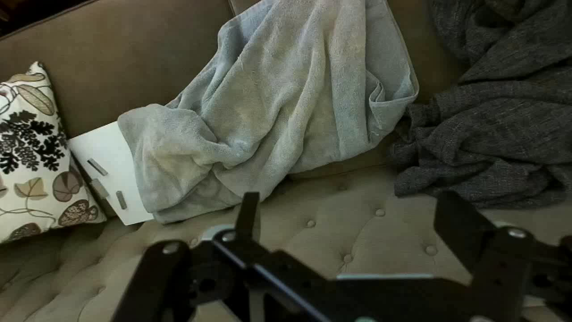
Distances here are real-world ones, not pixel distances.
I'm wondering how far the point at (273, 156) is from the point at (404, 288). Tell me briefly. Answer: About 704 mm apart.
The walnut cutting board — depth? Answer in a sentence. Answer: I don't see the walnut cutting board anywhere in the frame.
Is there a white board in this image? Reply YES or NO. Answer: YES
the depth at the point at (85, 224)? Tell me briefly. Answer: Estimated at 1106 mm.
